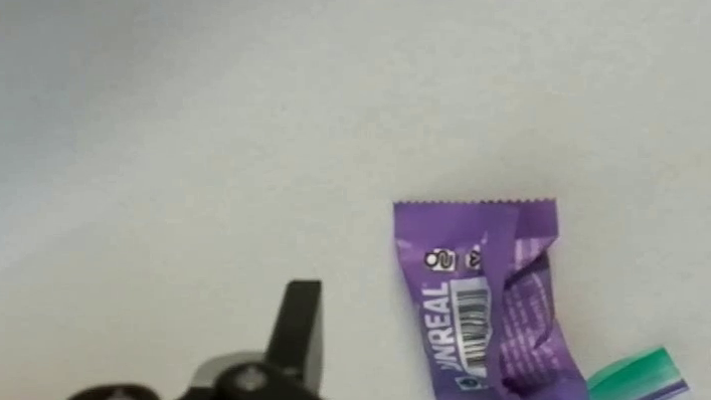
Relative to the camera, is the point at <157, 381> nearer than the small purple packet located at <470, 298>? No
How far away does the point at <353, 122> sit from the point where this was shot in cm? 21.7
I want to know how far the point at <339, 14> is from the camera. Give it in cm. 20.9
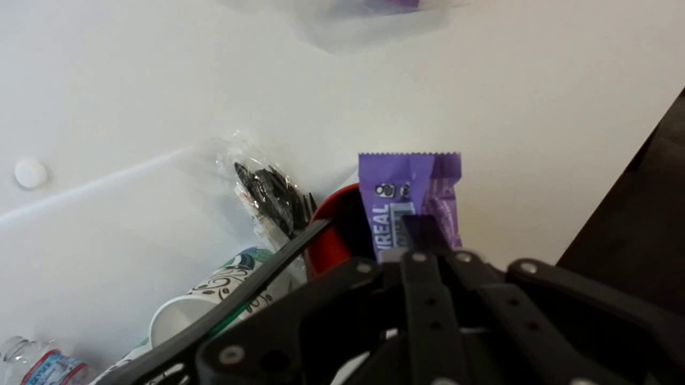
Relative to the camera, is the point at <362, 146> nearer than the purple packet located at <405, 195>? No
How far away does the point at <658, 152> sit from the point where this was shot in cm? 97.3
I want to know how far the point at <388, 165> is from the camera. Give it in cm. 17.2
